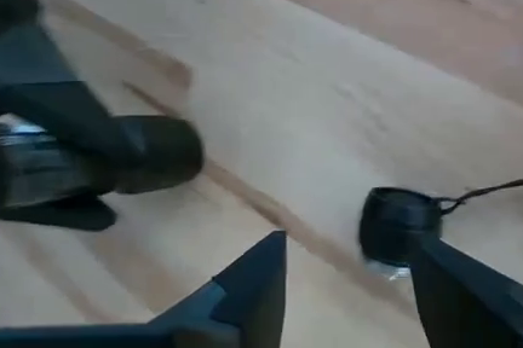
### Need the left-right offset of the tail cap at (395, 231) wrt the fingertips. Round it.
Right by 2 centimeters

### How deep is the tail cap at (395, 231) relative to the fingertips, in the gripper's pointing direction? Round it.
4 centimeters

